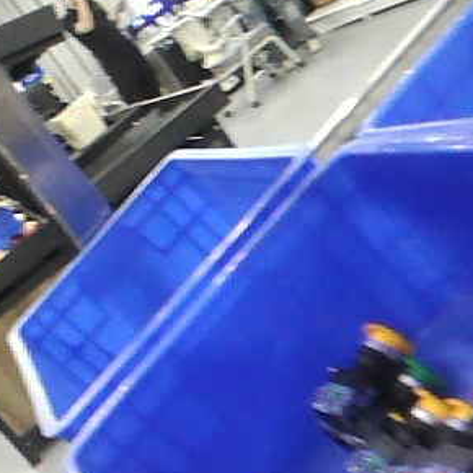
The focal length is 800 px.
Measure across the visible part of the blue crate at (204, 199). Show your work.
Actual span ≈ 32.1 cm
Edges: (31, 396), (250, 150)
Span in pixels = sqrt((250 - 31)^2 + (396 - 150)^2) = 329 px
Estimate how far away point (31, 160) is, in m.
1.02
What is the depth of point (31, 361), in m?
0.88
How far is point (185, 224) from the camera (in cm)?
104.9
